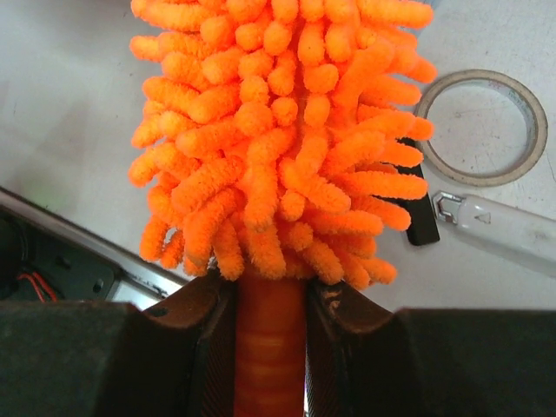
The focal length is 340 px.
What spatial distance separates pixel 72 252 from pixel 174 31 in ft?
0.75

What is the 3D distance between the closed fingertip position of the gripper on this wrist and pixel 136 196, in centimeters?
17.7

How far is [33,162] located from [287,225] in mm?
294

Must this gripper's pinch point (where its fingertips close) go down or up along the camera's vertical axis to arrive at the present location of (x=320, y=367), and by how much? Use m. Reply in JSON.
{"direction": "down", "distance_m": 0.017}

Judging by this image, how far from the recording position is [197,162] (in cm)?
9.7

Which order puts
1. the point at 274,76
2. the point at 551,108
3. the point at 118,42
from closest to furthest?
1. the point at 274,76
2. the point at 551,108
3. the point at 118,42

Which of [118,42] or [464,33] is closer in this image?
[464,33]

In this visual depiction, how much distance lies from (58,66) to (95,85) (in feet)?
0.14

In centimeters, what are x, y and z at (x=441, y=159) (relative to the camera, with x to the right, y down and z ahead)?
(12.2, -3.9, 25.3)

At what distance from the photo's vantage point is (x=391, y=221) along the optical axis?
0.352ft

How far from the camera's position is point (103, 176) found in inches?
11.30

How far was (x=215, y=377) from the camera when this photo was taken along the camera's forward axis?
0.07 m

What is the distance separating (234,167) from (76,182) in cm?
24.9

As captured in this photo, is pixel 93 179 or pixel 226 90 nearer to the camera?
pixel 226 90

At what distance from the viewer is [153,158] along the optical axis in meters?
0.10

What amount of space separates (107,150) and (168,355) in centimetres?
28.2

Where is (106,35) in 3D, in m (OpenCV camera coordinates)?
(-0.154, -0.160, 0.307)

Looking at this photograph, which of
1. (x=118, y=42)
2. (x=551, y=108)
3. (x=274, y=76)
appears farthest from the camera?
(x=118, y=42)

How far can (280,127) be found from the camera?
9.7 centimetres

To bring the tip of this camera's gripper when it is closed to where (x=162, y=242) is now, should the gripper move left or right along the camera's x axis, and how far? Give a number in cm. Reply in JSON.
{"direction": "left", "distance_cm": 3.4}

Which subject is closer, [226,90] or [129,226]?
[226,90]

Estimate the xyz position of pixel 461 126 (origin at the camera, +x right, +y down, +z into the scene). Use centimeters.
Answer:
(14.3, -6.6, 26.4)

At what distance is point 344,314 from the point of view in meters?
0.07

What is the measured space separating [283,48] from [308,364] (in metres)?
0.09

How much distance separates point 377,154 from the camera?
9.5 centimetres

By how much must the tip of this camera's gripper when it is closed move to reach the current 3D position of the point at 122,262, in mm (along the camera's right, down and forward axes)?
(-121, 23, 123)

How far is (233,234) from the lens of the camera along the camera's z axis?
3.96 inches
